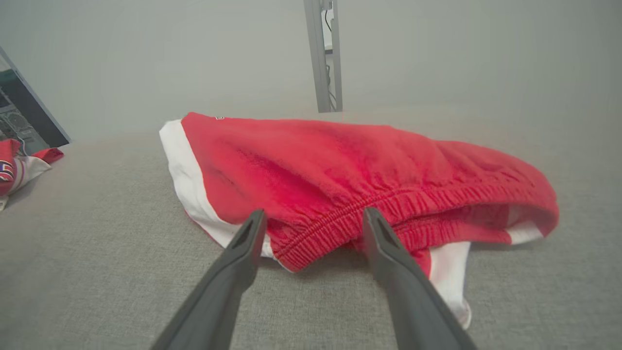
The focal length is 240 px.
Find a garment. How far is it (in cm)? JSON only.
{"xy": [457, 193], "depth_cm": 13.7}
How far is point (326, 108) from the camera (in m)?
0.653
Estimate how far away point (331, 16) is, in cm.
52.8
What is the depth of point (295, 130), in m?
0.186
